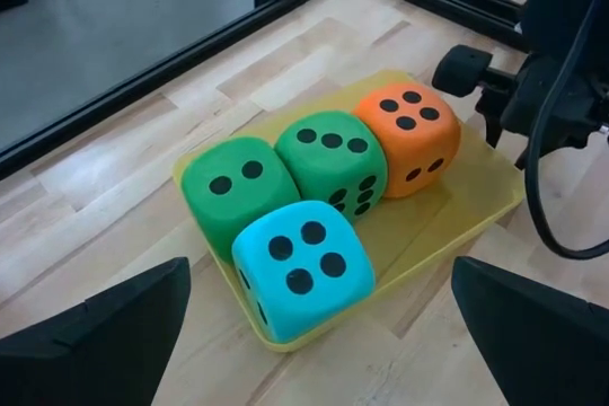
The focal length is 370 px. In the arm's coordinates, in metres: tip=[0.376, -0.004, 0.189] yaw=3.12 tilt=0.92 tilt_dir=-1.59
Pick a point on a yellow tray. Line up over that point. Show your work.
Yellow tray: pixel (491, 197)
Spot straight below the gripper: (305, 374)
Error right in the image ≈ 0.192 m
Error up in the image ≈ 0.163 m
Image right, in the arm's axes = (cos(yaw), sin(yaw)) = (cos(3.12), sin(3.12)) = (-1.000, 0.022)
Image up, in the arm's axes = (-sin(yaw), cos(yaw)) = (-0.022, -1.000)
Move = error right * image right + error up * image up = 0.192 * (-1.000, 0.022) + 0.163 * (-0.022, -1.000) = (-0.196, -0.159) m
Goal = tip + move = (0.376, -0.004) + (-0.196, -0.159) = (0.180, -0.163) m
Distance to move = sqrt((-0.196)^2 + (-0.159)^2) = 0.252 m
Lined up already (within 0.02 m)? 0.252 >= 0.02, so no
